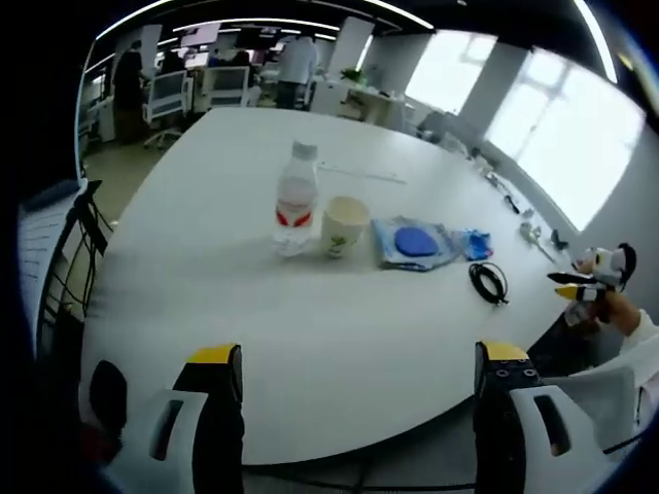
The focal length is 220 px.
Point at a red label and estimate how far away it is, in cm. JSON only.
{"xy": [301, 219], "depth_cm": 27.3}
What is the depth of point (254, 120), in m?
0.66
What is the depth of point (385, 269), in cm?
37.2
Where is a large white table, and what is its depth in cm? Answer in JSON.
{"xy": [309, 340], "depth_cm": 25.5}
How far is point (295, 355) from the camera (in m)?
0.24
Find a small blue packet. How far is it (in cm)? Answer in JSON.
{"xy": [476, 244], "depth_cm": 51.3}
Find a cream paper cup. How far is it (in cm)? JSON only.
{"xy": [344, 225], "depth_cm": 29.3}
